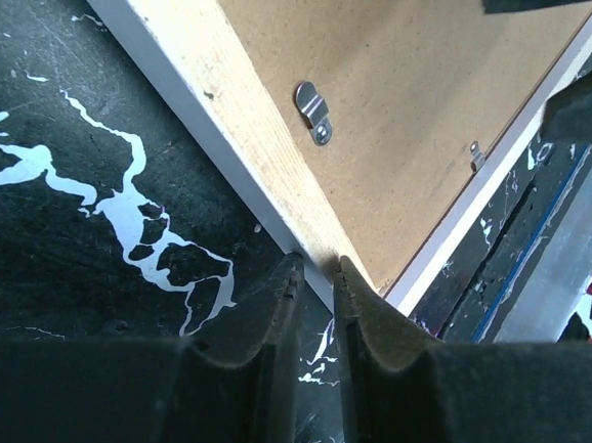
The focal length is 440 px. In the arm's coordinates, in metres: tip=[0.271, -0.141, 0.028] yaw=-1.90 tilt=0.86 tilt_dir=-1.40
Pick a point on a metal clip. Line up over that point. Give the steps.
Metal clip: pixel (310, 104)
Spot straight below the gripper: (315, 261)
Gap right in the picture ≈ 0.002 m
Gap up in the picture ≈ 0.053 m
Picture right, in the arm's axes = (cos(yaw), sin(yaw)) = (cos(-1.90), sin(-1.90)) = (-0.323, -0.946)
Picture up, in the arm's axes = (-sin(yaw), cos(yaw)) = (0.946, -0.323)
Move = gap right · picture right + gap up · picture up = 0.002 · (-0.323, -0.946) + 0.053 · (0.946, -0.323) = (0.049, -0.019) m
New position = tip + move = (0.271, -0.141) + (0.049, -0.019) = (0.320, -0.160) m
Length of the move = √(0.049² + (-0.019)²) = 0.053 m
Lined up before the move (within 0.02 m)? 0.053 ≥ 0.02, so no
